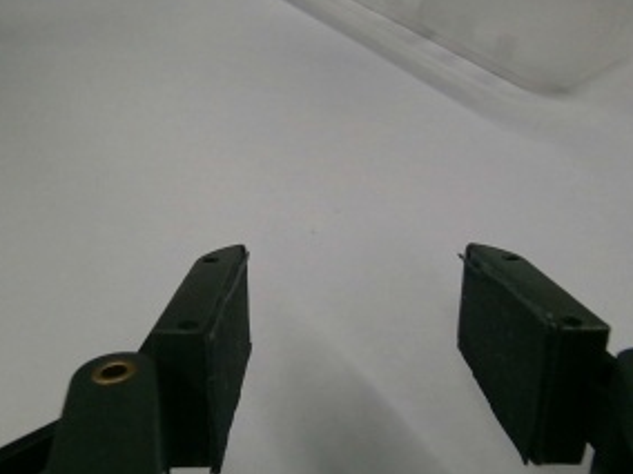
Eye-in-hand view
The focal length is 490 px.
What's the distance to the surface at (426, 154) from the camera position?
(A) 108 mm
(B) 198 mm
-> (B)
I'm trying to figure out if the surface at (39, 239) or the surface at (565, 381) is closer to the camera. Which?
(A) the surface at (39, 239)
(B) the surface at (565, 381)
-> (B)
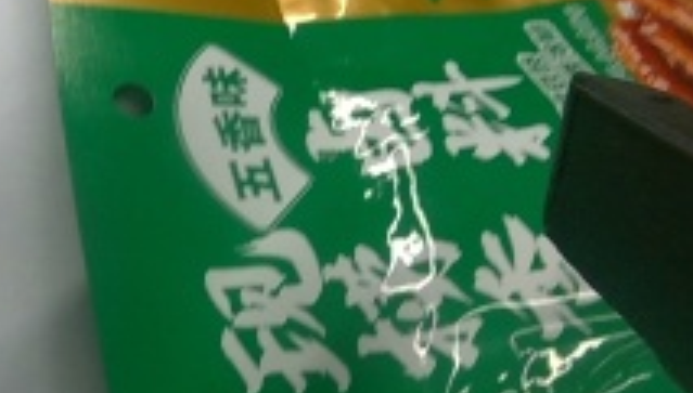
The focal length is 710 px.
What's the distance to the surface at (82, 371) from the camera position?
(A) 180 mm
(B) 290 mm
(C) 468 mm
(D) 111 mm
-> (D)
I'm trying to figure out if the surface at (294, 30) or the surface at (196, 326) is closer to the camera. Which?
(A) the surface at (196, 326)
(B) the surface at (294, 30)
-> (A)
